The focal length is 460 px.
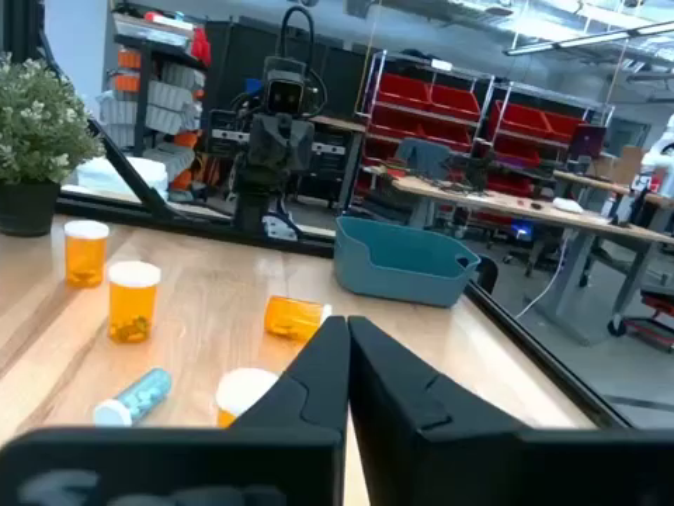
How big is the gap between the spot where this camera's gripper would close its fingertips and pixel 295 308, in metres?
0.385

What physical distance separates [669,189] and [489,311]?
10.193ft

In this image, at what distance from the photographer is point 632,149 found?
3484mm

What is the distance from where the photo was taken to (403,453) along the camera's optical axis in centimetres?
6.4

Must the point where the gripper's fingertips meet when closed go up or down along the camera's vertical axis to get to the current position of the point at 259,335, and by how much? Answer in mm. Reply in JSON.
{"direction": "down", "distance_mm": 68}

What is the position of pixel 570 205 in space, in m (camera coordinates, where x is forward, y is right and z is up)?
(3.107, 1.524, 0.308)

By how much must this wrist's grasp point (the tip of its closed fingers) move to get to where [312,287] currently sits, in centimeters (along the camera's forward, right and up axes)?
(52.2, -3.7, -2.9)

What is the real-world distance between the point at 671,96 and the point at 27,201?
591.6 centimetres

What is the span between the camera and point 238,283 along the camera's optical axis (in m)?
0.588

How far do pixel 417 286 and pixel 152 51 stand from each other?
2.431 meters

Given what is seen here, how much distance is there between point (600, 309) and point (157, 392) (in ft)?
13.040

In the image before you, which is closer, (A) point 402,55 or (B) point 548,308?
(B) point 548,308

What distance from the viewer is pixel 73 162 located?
546 millimetres

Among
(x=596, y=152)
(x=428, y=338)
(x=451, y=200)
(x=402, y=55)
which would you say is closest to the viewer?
(x=428, y=338)

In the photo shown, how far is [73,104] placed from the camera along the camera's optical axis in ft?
1.779

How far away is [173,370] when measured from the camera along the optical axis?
0.383 metres

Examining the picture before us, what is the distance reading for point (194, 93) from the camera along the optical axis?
9.316ft

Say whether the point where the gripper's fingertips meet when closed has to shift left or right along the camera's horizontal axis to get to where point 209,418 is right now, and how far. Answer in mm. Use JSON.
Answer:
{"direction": "left", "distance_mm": 99}

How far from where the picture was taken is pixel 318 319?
0.486 meters

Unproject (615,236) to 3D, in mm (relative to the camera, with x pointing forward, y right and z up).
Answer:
(2775, 1615, 93)

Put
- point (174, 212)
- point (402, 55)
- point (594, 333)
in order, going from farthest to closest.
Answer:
point (402, 55) > point (594, 333) > point (174, 212)

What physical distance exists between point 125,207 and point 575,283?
3.294 metres

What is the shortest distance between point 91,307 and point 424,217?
280.6 cm

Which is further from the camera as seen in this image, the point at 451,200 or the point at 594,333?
the point at 594,333

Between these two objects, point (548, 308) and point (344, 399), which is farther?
point (548, 308)

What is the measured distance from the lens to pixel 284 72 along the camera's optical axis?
0.603m

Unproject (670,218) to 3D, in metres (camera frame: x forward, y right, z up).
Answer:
(3.275, 2.263, 0.234)
